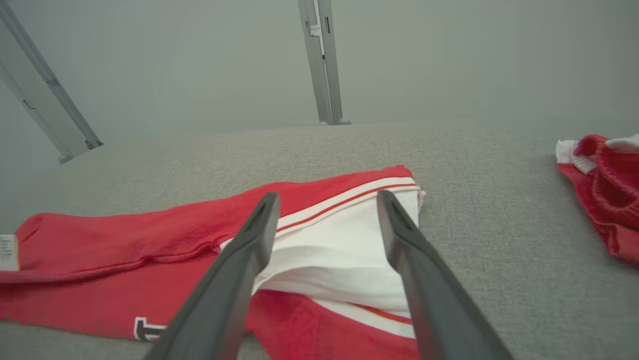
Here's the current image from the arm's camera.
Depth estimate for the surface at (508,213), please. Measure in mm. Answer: 207 millimeters.
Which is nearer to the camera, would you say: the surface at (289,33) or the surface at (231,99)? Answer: The surface at (289,33).
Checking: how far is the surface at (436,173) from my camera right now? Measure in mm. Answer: 263 millimeters.
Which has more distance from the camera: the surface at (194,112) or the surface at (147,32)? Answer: The surface at (194,112).
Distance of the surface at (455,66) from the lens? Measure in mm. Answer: 602 millimeters.
